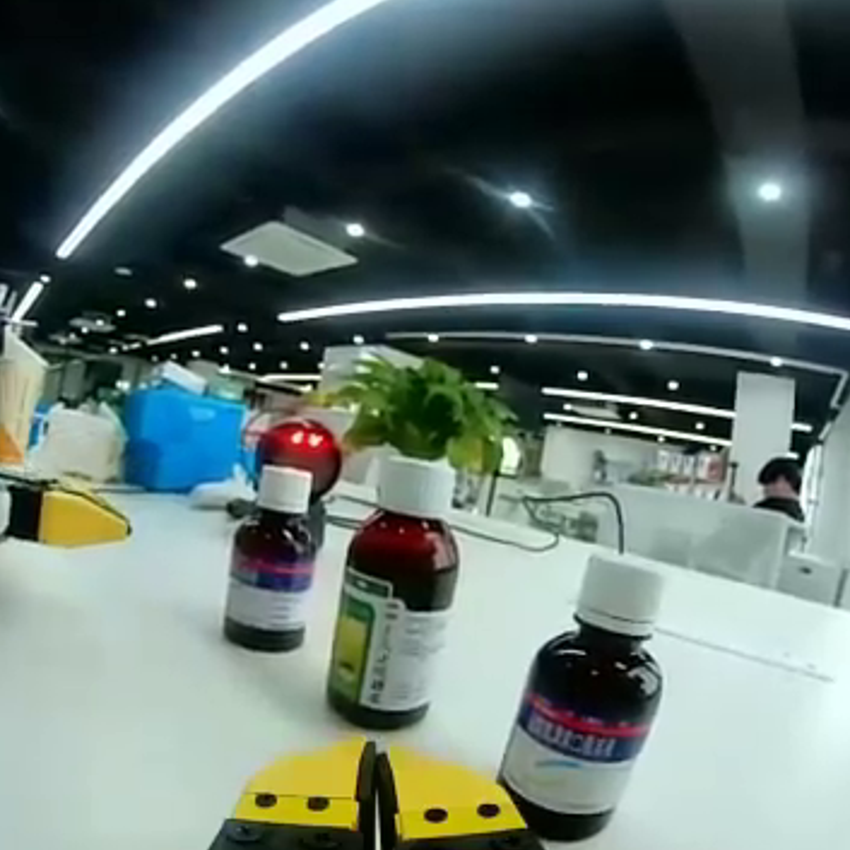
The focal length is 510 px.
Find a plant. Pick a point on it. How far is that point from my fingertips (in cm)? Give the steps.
Where the fingertips would meet: at (434, 710), depth ≈ 12.8 cm
Plant: at (422, 408), depth ≈ 92.2 cm
Forward = object depth - fingertip depth = 92.2 - 12.8 = 79.4 cm
Right of the fingertips ≈ 4.4 cm
Down from the fingertips ≈ -22.9 cm
Distance = √(forward² + right² + down²) = √(79.4² + 4.4² + (-22.9)²) = 82.8 cm
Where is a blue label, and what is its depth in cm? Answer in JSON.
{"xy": [581, 711], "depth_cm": 14.0}
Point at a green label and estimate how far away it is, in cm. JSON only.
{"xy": [359, 641], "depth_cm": 20.4}
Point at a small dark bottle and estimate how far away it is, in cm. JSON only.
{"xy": [275, 564], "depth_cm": 26.1}
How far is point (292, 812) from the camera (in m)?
0.074
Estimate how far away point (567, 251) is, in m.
3.429
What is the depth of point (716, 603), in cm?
59.0
